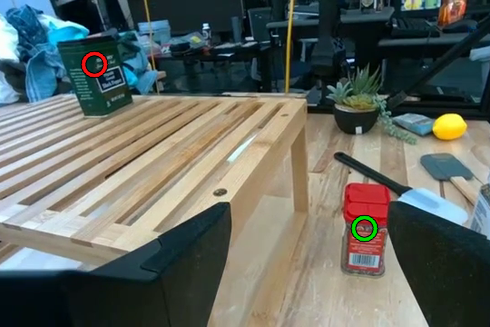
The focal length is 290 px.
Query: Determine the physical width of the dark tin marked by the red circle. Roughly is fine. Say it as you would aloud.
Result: Two inches.
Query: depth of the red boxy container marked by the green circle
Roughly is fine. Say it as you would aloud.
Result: Eleven inches.
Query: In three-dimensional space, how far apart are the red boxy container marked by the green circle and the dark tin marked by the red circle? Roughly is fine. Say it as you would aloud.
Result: Thirteen inches.
